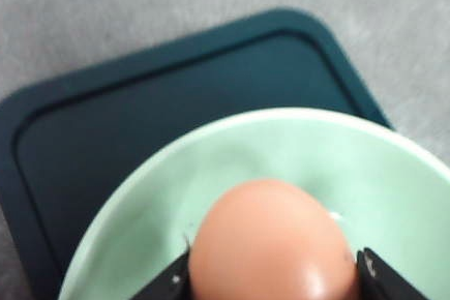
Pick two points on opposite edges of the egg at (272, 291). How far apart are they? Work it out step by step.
Physical size ≈ 3.7 cm
Opposite edges: (192, 298), (358, 284)
Apparent size = √((358 − 192)² + (298 − 284)²) = 167 px
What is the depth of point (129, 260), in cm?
14.5
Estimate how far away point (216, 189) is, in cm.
16.2
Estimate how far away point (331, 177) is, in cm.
17.2
